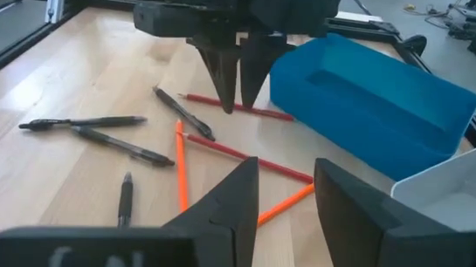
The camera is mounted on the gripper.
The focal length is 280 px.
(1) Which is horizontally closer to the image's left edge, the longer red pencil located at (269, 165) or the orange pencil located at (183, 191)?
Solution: the orange pencil
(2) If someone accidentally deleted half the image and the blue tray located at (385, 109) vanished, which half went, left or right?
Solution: right
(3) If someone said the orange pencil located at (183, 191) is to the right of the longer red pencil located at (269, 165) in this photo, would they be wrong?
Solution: yes
